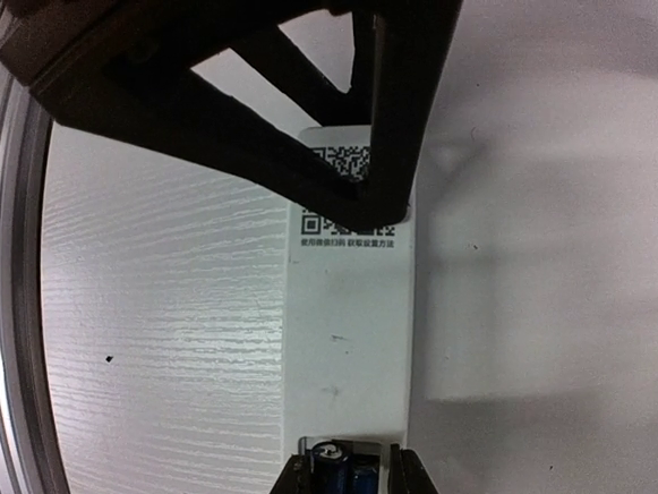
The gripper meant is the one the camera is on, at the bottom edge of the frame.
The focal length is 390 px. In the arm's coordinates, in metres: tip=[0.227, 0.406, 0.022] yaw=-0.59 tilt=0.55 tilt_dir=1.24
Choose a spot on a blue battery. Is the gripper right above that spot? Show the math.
Blue battery: at (366, 467)
Spot straight below the gripper: (352, 469)
Gap right in the picture ≈ 0.004 m
Gap up in the picture ≈ -0.001 m
Picture right, in the arm's axes = (cos(yaw), sin(yaw)) = (cos(-0.59), sin(-0.59)) = (0.831, -0.556)
Picture up, in the arm's axes = (-sin(yaw), cos(yaw)) = (0.556, 0.831)
Move = gap right · picture right + gap up · picture up = 0.004 · (0.831, -0.556) + (-0.001) · (0.556, 0.831) = (0.003, -0.003) m
Target = tip + move = (0.227, 0.406) + (0.003, -0.003) = (0.230, 0.403) m
Distance to move = √(0.003² + (-0.003)²) = 0.004 m
Lined up (within 0.02 m)? 0.004 < 0.02, so yes
